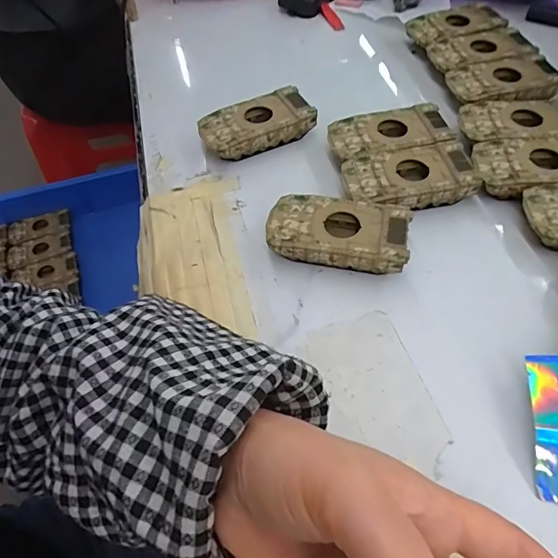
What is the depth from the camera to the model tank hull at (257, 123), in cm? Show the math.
Opposite edges: (203, 144), (314, 107)
True size parallel to the image plane ≈ 10.3 cm
Apparent size = sqrt((314 - 203)^2 + (144 - 107)^2) = 117 px
Focal length ≈ 440 px
Depth = focal length * true size / apparent size = 440 * 10.3 / 117 = 38.7 cm
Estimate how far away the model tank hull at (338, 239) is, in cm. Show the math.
Opposite edges: (265, 225), (407, 243)
True size parallel to the image plane ≈ 10.2 cm
Apparent size = sqrt((407 - 265)^2 + (243 - 225)^2) = 143 px
Depth = focal length * true size / apparent size = 440 * 10.2 / 143 = 31.4 cm
